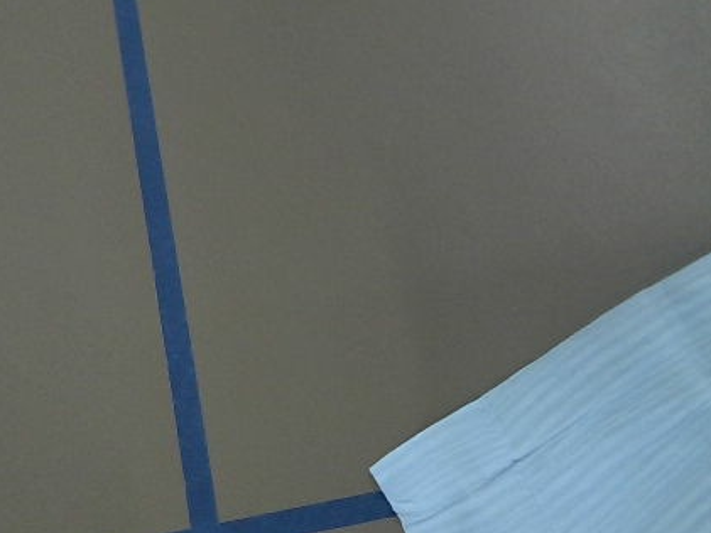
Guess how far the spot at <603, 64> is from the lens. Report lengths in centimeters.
~35.0 centimeters
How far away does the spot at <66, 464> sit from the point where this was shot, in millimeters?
~278 millimeters
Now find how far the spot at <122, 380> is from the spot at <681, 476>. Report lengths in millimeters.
~210 millimeters
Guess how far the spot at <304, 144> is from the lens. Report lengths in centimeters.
~32.8 centimeters
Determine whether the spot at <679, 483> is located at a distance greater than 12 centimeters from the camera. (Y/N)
Y
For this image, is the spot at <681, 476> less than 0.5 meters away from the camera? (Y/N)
Y
